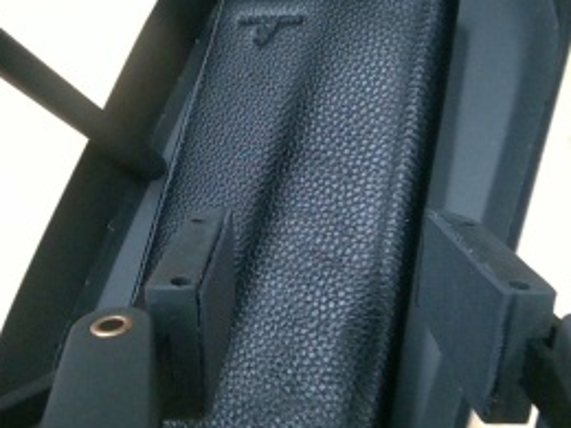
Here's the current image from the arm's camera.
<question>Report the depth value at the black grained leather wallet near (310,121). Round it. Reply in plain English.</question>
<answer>The black grained leather wallet near (310,121) sits about 17 cm away.</answer>
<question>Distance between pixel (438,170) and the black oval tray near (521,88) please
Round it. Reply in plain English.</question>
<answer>My estimate is 4 cm.</answer>
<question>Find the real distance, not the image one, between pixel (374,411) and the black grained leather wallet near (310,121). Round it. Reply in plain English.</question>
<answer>About 10 cm apart.</answer>
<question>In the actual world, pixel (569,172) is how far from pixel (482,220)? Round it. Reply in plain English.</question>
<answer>My estimate is 3 cm.</answer>
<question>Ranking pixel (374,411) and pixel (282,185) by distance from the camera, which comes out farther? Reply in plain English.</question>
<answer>Pixel (282,185) is deeper.</answer>
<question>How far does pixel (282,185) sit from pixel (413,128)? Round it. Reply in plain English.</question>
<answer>It's about 5 cm.</answer>
